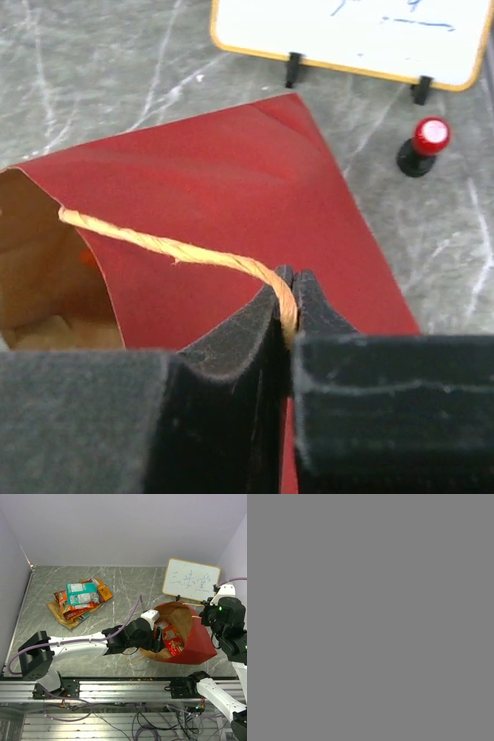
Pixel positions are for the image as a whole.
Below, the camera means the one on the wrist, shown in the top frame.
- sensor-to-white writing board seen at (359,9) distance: 46.9 cm
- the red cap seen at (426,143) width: 3.5 cm
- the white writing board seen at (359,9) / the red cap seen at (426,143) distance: 17.0 cm
